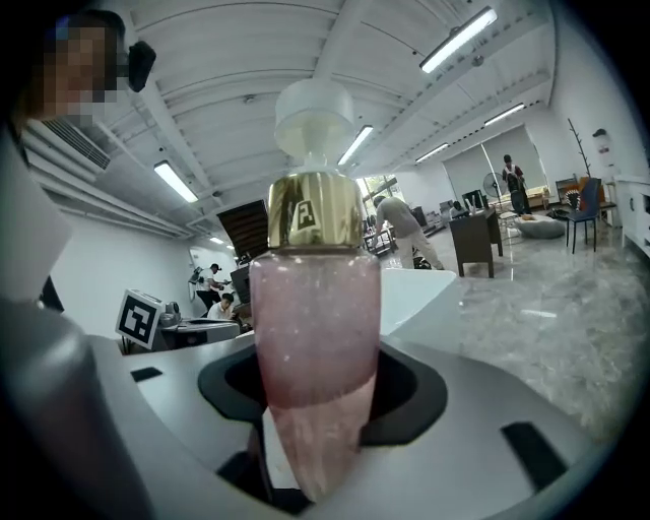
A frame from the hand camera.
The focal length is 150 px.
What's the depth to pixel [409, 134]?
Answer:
Approx. 3.04 m
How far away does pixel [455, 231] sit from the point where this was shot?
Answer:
Approx. 1.60 m
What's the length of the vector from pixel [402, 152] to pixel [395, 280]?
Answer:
Approx. 4.89 m
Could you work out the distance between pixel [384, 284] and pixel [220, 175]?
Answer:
Approx. 3.34 m
